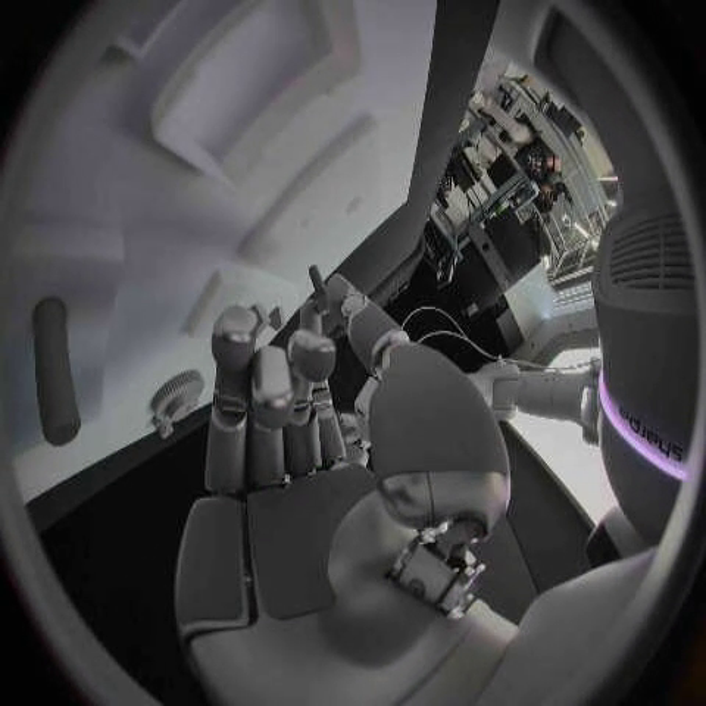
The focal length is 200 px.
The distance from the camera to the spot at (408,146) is 0.131 metres.
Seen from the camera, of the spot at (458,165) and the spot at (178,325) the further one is the spot at (458,165).
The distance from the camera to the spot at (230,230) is 0.092 metres.
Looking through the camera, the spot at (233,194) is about 0.076 metres away.
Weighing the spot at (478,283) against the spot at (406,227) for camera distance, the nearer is the spot at (406,227).
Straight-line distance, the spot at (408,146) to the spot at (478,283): 1.123 metres.
